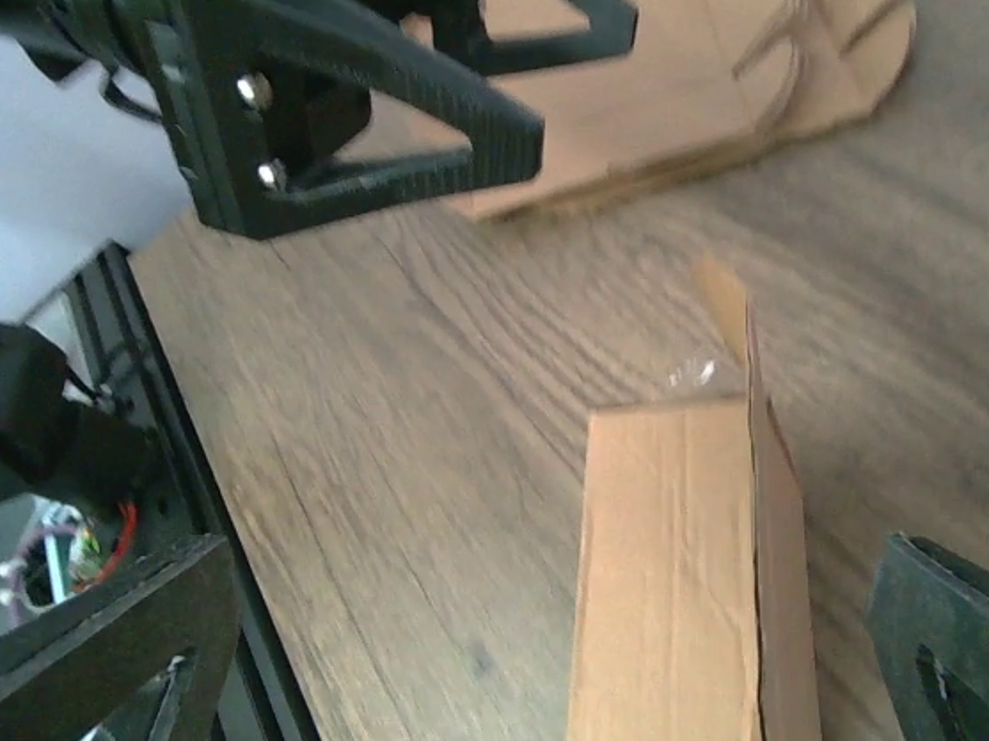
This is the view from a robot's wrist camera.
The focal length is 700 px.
With the gripper as reference, the box near <679, 576> sits to the right.
The approach depth from the fingertips to the box near <679, 576> is about 8.3 centimeters.
